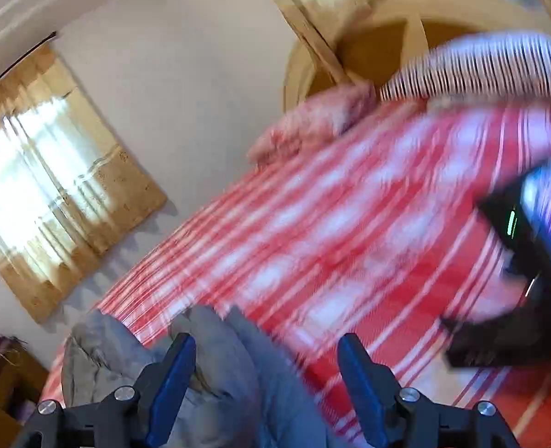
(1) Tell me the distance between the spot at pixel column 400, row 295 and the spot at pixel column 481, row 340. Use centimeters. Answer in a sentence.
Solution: The segment joining the spot at pixel column 400, row 295 and the spot at pixel column 481, row 340 has a length of 10.3 cm.
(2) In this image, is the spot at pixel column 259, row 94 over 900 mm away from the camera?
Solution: yes
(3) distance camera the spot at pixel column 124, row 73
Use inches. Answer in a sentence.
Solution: The distance between the lens and the spot at pixel column 124, row 73 is 67.0 in.
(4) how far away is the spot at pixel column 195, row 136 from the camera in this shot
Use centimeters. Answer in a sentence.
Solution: The spot at pixel column 195, row 136 is at a depth of 201.5 cm.
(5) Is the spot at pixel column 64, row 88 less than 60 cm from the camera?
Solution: no
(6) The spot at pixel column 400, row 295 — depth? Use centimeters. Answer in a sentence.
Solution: The spot at pixel column 400, row 295 has a depth from the camera of 25.3 cm.
